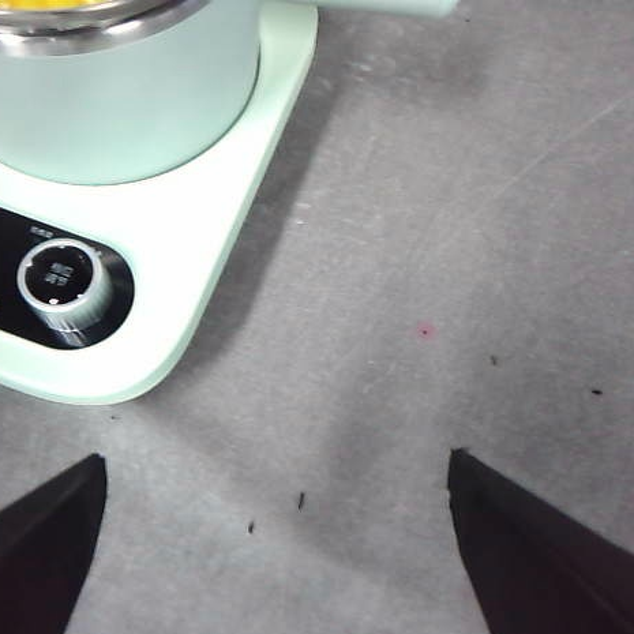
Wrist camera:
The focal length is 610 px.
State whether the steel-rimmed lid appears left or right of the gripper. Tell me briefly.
The steel-rimmed lid? left.
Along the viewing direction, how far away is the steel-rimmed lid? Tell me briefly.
201 millimeters or so.
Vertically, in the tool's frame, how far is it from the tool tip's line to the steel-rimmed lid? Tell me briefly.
About 89 millimeters up.
